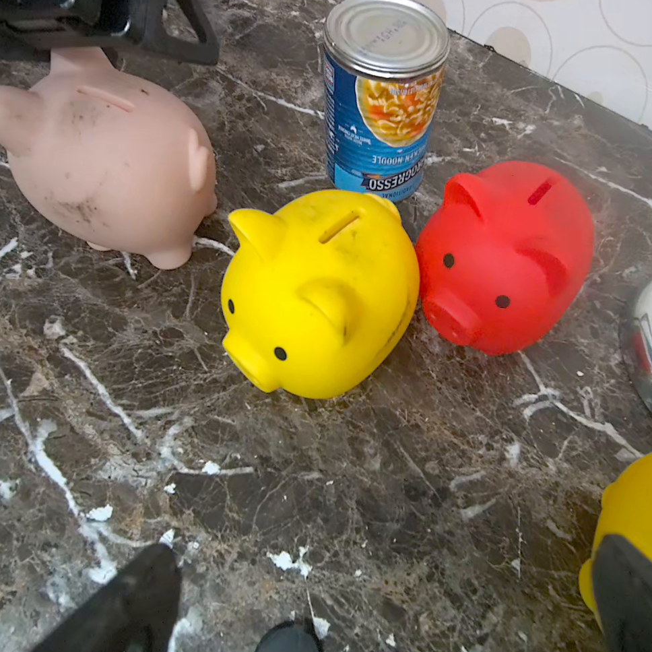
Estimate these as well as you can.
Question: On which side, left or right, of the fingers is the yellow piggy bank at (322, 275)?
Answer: left

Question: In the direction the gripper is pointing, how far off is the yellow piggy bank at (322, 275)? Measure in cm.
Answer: 13.8

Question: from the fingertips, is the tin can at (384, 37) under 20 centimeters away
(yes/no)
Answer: No

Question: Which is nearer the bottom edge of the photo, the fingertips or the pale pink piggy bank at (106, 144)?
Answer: The fingertips

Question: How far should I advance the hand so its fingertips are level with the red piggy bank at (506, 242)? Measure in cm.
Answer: 16.8

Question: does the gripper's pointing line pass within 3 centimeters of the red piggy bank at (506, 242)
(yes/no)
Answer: No

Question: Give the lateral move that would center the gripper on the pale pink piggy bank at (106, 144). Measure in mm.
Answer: left 156

